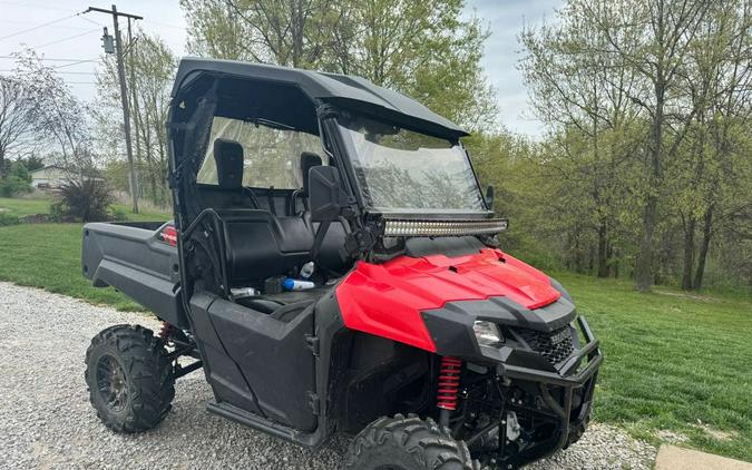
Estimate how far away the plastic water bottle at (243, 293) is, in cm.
351.4
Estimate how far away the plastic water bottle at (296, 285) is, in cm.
371.7
